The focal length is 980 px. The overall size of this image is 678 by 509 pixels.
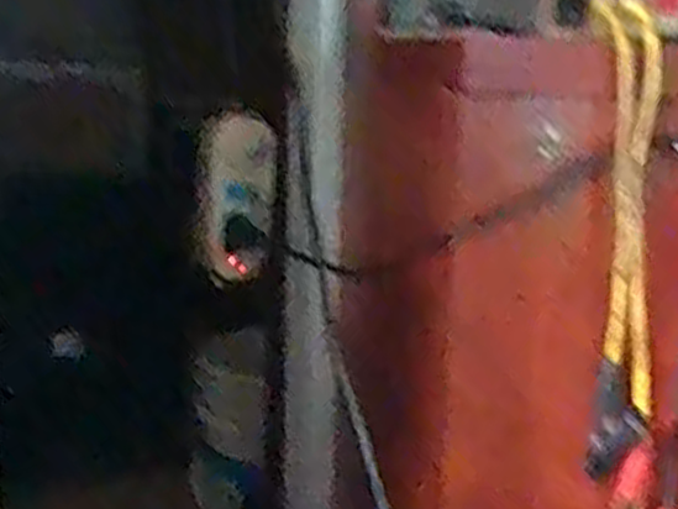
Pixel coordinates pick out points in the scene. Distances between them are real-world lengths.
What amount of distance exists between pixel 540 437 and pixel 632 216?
0.162m

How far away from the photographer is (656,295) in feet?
2.197

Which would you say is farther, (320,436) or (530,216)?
(320,436)

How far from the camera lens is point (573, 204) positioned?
2.086 feet

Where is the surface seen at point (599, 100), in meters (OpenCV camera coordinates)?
(0.174, -0.103, 0.645)

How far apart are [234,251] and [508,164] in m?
0.281

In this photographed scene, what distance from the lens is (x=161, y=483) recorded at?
3.582 feet

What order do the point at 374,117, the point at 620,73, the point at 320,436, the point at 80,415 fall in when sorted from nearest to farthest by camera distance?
the point at 620,73
the point at 374,117
the point at 320,436
the point at 80,415

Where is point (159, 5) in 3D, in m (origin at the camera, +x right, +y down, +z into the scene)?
(-0.147, -0.205, 0.821)

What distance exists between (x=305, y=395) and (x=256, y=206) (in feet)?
0.594

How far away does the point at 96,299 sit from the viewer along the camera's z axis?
0.942 m

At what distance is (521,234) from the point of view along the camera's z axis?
632mm

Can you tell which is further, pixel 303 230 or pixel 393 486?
pixel 303 230

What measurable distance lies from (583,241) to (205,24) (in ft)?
1.362

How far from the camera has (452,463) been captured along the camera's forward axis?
0.643 m

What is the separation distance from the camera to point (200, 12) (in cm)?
86.7

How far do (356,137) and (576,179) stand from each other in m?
0.220

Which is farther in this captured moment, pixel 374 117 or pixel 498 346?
pixel 374 117

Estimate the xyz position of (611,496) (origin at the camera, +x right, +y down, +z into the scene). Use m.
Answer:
(0.189, 0.167, 0.666)

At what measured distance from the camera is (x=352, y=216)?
80.6 cm

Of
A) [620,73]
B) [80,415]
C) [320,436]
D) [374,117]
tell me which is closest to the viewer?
[620,73]

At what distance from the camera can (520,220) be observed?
2.064 ft

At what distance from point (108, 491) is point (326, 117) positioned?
50.9cm
